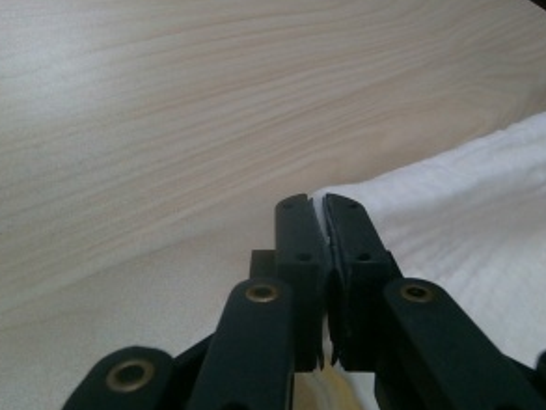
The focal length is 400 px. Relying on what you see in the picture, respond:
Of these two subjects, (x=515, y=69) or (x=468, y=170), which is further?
(x=515, y=69)

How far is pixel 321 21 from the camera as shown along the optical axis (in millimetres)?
274

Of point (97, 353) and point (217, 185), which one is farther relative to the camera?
point (217, 185)

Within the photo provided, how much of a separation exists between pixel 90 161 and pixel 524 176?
0.214 m

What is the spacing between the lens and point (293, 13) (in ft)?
0.880

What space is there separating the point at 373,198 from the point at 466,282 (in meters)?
0.052

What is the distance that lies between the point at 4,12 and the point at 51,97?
63 mm

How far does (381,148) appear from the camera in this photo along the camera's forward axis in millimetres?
207

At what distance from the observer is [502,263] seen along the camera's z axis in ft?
0.578

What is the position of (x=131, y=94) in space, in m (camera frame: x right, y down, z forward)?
(-0.063, -0.049, 0.178)

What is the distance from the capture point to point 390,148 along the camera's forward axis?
0.209 metres

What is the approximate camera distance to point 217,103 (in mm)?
191

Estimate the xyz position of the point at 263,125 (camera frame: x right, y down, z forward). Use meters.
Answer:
(-0.004, -0.037, 0.191)

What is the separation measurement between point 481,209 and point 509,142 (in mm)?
69

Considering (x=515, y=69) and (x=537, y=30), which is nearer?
(x=515, y=69)

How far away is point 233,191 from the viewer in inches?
6.35

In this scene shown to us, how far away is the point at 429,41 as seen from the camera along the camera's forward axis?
1.004 ft
